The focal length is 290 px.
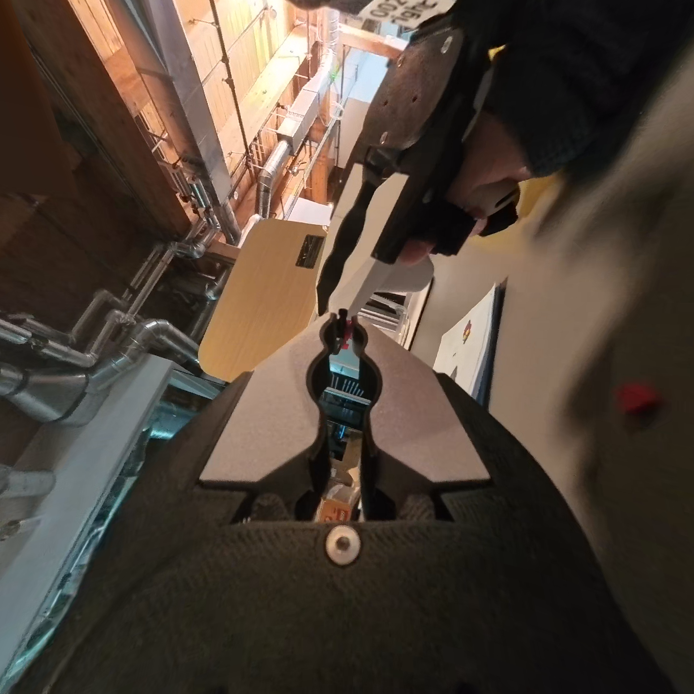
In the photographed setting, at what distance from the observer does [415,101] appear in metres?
0.14

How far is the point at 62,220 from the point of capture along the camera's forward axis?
2.43 m

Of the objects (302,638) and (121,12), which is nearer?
(302,638)

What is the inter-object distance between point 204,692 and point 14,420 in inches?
138.73

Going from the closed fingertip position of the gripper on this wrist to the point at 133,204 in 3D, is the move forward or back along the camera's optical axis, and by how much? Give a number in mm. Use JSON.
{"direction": "forward", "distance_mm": 2632}

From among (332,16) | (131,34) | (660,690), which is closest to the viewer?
(660,690)

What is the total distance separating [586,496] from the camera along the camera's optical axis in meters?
0.09

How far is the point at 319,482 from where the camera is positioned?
75 mm

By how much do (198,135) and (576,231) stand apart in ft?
10.61

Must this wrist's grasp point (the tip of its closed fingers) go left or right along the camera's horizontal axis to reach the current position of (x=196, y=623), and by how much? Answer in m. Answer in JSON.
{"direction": "left", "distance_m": 0.022}

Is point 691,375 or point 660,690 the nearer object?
point 660,690

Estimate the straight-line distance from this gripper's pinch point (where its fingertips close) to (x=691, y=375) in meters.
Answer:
0.12

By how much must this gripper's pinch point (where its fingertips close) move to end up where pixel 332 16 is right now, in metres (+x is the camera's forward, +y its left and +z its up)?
(4.283, 0.218, 5.026)

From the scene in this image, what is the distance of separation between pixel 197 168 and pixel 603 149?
3436 millimetres

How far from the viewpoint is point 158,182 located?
102.42 inches

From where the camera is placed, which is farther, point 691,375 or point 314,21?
point 314,21

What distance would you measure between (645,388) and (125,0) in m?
2.91

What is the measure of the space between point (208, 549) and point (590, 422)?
0.388 ft

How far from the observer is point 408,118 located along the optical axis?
14.1cm

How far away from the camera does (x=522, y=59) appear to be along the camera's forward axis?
0.421 ft

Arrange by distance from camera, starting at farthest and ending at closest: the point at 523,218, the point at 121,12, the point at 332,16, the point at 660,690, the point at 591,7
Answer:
1. the point at 332,16
2. the point at 121,12
3. the point at 523,218
4. the point at 591,7
5. the point at 660,690

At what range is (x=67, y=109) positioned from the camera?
2012mm

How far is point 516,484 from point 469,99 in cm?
14.8

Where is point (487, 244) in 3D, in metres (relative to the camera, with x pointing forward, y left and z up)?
(0.263, -0.126, 0.093)

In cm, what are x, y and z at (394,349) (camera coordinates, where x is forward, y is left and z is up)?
(10.8, -1.7, -0.1)

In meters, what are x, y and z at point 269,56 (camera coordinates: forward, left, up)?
(4.538, 1.208, 4.532)

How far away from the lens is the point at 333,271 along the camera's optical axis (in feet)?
0.66
